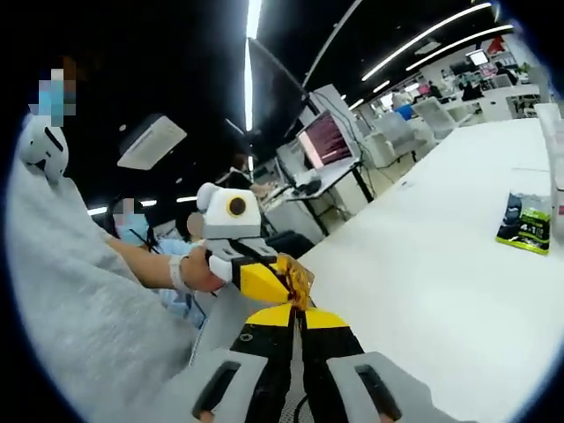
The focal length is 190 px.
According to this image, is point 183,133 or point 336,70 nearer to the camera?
point 183,133

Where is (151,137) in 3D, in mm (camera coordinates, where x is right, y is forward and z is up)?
(-1835, 1696, 1065)

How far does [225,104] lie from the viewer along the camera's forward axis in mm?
2459

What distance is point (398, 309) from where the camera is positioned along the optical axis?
0.707ft

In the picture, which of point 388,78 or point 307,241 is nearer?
point 307,241

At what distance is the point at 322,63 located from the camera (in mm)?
2917

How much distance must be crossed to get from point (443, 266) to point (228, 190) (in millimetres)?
334

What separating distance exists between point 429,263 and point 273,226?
1694mm

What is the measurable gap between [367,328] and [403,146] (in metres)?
2.635

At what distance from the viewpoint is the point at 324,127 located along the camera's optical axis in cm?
69.6

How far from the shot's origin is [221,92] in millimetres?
2119

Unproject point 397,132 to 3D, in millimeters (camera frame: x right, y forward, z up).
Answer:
(1476, 2137, 1251)

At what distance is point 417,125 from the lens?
6.170 ft

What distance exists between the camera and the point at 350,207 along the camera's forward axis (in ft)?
6.604

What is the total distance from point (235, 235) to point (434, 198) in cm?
46.1

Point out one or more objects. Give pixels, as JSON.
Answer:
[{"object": "gold foil wrapper", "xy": [297, 275]}]

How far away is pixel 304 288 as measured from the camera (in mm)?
121

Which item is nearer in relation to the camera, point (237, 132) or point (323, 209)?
point (237, 132)
